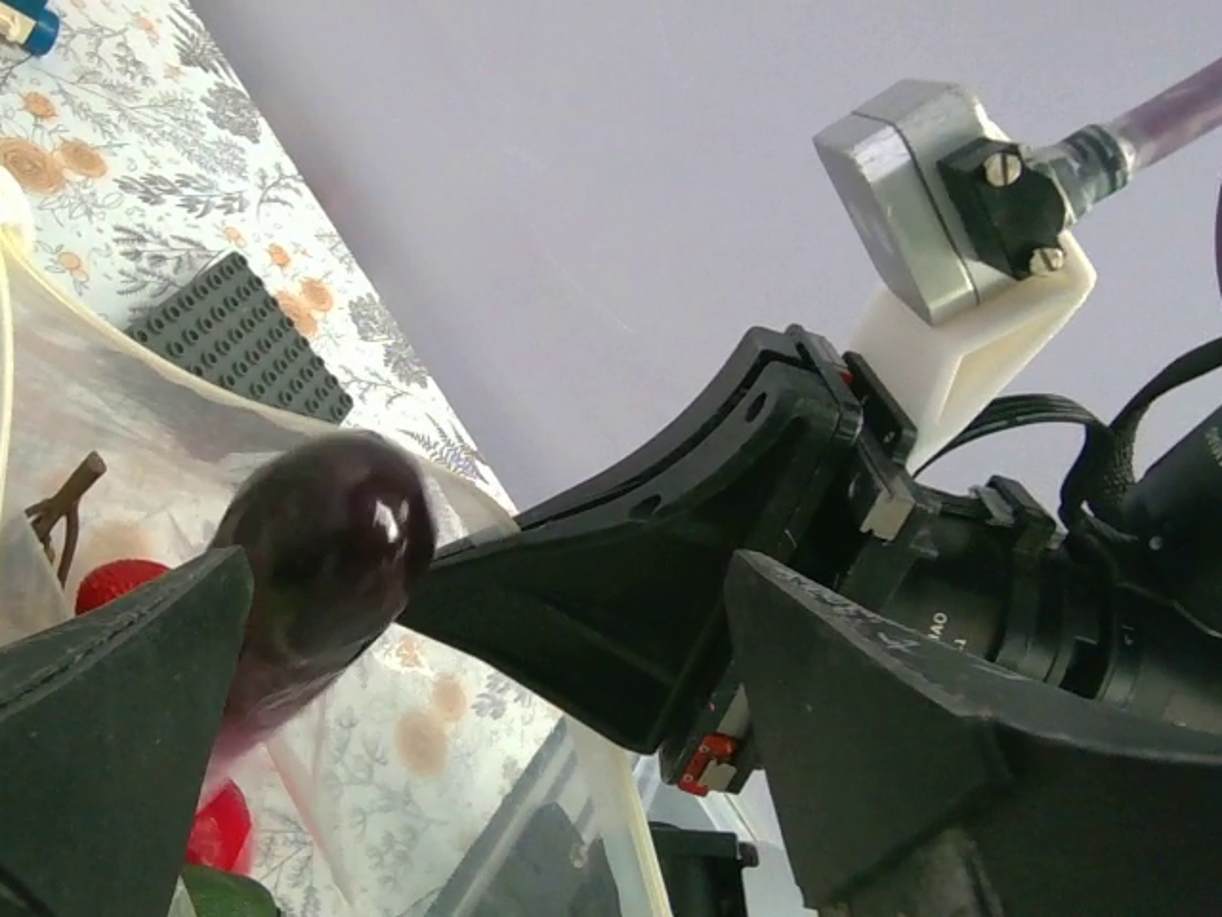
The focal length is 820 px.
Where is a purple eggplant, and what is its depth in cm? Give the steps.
Pixel: (331, 524)
Endpoints: (221, 524), (355, 658)
Size in the image = sqrt((355 - 221)^2 + (658 - 524)^2) = 190 px
Actual size ≈ 3.9 cm
Distance = focal length * actual size / size in the image = 820 * 3.9 / 190 = 16.8 cm
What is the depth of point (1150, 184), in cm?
46.7
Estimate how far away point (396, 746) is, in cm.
46.7
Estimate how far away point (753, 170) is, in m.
0.565
